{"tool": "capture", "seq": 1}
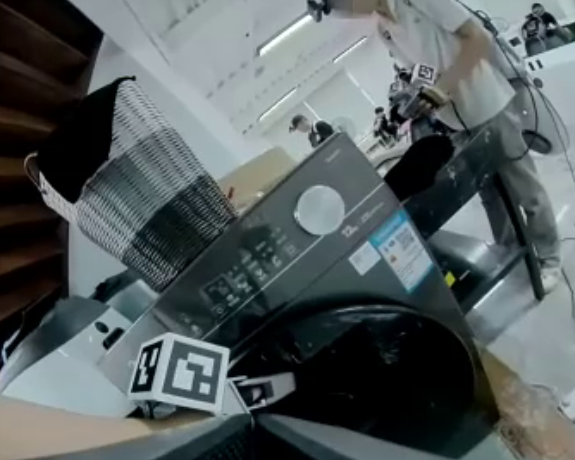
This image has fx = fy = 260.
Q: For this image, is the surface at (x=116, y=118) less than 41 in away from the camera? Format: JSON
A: {"result": true}
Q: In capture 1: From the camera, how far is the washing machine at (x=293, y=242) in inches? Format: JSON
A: {"result_in": 13.8}
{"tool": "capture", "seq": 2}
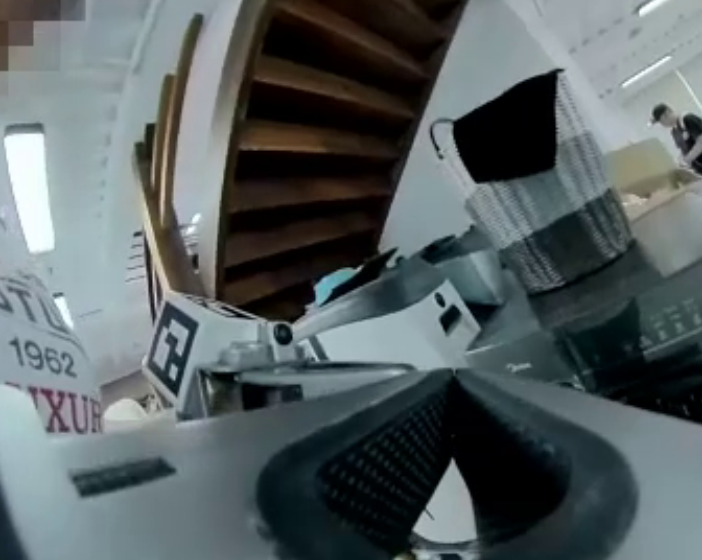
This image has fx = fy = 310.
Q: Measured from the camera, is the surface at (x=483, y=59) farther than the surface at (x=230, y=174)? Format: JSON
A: {"result": true}
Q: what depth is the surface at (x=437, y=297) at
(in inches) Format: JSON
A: {"result_in": 38.2}
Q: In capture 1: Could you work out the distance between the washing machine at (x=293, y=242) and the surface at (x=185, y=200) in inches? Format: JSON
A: {"result_in": 12.5}
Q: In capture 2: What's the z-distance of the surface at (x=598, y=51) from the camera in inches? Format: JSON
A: {"result_in": 93.1}
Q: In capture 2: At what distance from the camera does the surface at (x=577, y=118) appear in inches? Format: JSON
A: {"result_in": 18.0}
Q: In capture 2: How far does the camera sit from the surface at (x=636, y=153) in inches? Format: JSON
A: {"result_in": 42.2}
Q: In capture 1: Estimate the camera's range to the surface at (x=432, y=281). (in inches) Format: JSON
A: {"result_in": 15.0}
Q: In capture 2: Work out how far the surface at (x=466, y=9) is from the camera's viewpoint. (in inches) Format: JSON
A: {"result_in": 54.6}
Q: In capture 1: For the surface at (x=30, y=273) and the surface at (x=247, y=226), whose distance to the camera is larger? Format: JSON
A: {"result": "surface at (x=30, y=273)"}
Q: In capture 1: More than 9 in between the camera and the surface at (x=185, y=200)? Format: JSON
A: {"result": true}
